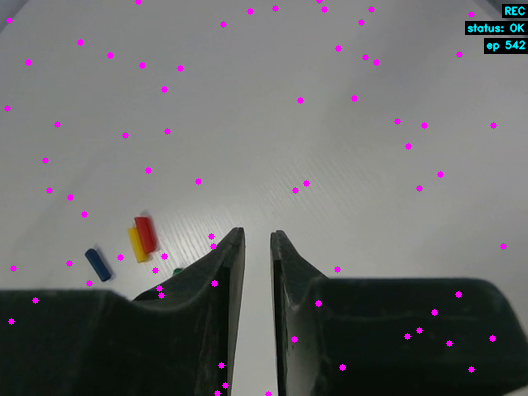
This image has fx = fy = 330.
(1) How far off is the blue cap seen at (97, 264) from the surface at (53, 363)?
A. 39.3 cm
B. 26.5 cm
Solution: A
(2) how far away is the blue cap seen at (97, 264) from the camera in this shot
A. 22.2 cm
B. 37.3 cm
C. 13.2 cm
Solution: B
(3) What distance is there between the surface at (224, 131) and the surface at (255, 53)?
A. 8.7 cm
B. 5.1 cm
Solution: A
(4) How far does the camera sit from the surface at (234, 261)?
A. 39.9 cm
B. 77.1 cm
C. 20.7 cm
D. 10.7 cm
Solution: D
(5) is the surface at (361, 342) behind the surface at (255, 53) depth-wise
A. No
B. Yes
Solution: A
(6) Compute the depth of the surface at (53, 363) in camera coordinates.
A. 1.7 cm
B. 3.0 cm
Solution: B
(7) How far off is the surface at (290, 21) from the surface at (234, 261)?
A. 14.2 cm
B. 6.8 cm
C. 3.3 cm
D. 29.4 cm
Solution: D
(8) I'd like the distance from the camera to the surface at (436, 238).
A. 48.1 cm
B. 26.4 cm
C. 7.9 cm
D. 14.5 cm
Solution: B
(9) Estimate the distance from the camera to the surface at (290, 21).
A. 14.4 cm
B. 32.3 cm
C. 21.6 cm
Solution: B
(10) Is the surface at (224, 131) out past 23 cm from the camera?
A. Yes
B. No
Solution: A
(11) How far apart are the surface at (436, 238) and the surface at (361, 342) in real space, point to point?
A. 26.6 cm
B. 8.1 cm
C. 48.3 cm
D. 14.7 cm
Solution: A
